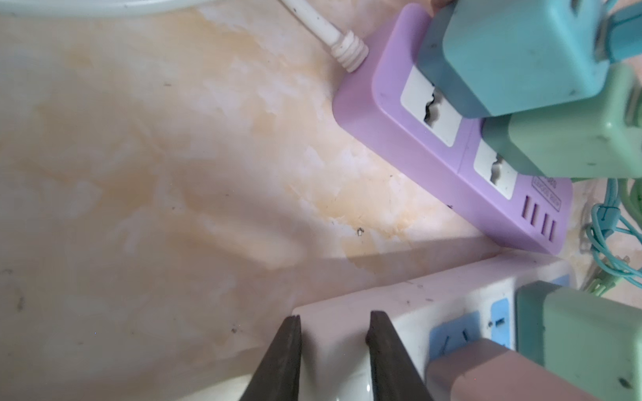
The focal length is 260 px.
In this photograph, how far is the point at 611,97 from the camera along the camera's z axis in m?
0.079

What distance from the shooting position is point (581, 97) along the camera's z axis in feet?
0.251

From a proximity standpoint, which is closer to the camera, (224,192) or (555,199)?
(224,192)

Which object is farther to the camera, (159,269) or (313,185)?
(313,185)

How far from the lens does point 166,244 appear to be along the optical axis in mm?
97

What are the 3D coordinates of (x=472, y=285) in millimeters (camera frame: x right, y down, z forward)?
(75, 39, 130)

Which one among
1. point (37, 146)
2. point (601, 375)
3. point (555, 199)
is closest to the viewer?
point (37, 146)

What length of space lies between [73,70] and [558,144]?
170 millimetres

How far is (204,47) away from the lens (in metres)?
0.097

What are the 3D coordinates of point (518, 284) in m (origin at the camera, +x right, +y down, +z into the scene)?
(0.106, 0.042, 0.139)

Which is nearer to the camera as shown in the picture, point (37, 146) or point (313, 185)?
point (37, 146)

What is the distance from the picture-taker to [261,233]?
0.110 meters

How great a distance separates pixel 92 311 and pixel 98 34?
83 millimetres

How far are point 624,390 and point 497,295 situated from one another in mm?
49

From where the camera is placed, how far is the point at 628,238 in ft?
0.919

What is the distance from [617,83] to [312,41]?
0.364 ft

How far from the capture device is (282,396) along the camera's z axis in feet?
0.224

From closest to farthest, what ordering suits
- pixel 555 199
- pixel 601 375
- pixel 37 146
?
pixel 37 146 → pixel 601 375 → pixel 555 199

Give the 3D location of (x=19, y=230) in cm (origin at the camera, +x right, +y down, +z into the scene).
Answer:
(-8.7, 0.8, 8.2)

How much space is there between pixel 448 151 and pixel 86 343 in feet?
0.474

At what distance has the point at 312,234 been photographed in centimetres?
12.0

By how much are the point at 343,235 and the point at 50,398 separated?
0.107m

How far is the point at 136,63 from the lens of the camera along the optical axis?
89mm
